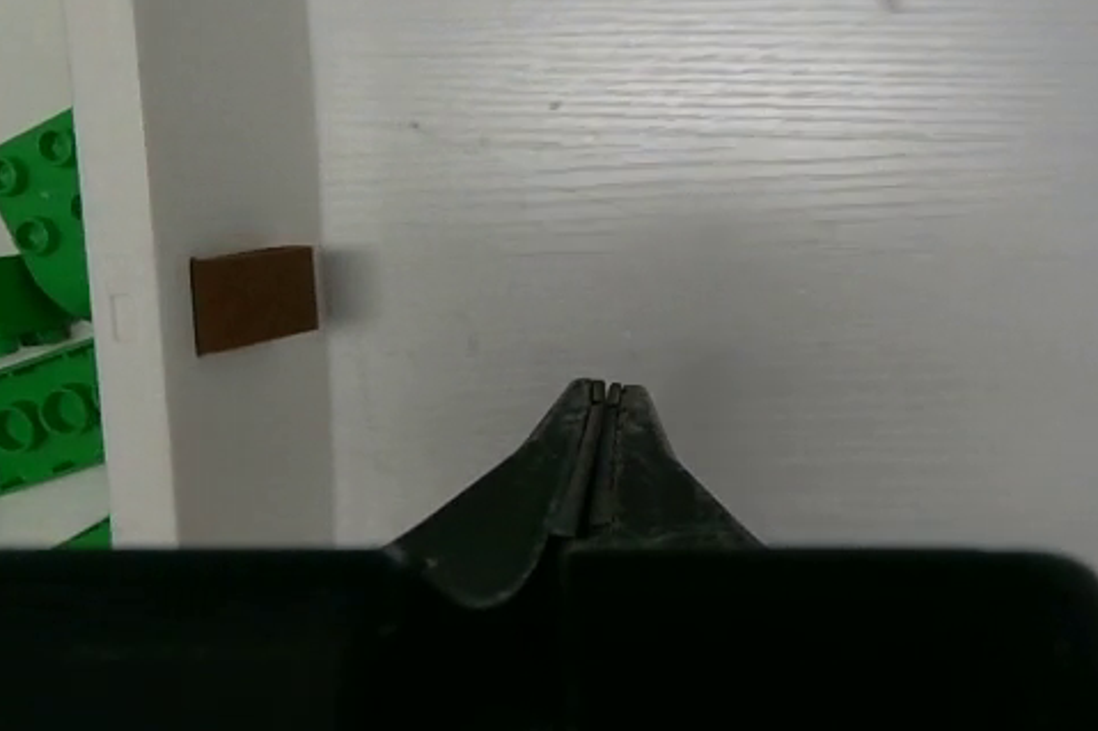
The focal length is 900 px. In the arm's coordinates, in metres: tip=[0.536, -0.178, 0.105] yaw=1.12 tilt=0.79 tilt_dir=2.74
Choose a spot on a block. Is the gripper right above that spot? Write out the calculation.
Block: pixel (253, 294)
Going straight down, the gripper lands at: (641, 332)
Offset right in the picture: about -0.082 m
Offset up in the picture: about 0.014 m
Picture right, in the arm's axes = (cos(yaw), sin(yaw)) = (cos(1.12), sin(1.12)) = (0.436, 0.900)
Picture up, in the arm's axes = (-sin(yaw), cos(yaw)) = (-0.900, 0.436)
Move = offset right * picture right + offset up * picture up = -0.082 * (0.436, 0.900) + 0.014 * (-0.900, 0.436) = (-0.048, -0.068) m
New position = tip + move = (0.536, -0.178) + (-0.048, -0.068) = (0.488, -0.246) m
Length of the move = sqrt((-0.048)^2 + (-0.068)^2) = 0.083 m
Lined up (within 0.02 m)? 0.083 >= 0.02, so no
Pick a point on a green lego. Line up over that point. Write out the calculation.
Green lego: pixel (24, 425)
Going straight down, the gripper lands at: (641, 332)
Offset right in the picture: about -0.163 m
Offset up in the picture: about -0.024 m
Picture right, in the arm's axes = (cos(yaw), sin(yaw)) = (cos(1.12), sin(1.12)) = (0.436, 0.900)
Picture up, in the arm's axes = (-sin(yaw), cos(yaw)) = (-0.900, 0.436)
Move = offset right * picture right + offset up * picture up = -0.163 * (0.436, 0.900) + (-0.024) * (-0.900, 0.436) = (-0.049, -0.157) m
New position = tip + move = (0.536, -0.178) + (-0.049, -0.157) = (0.487, -0.335) m
Length of the move = sqrt((-0.049)^2 + (-0.157)^2) = 0.164 m
Lined up before the move (within 0.02 m)? 0.164 >= 0.02, so no
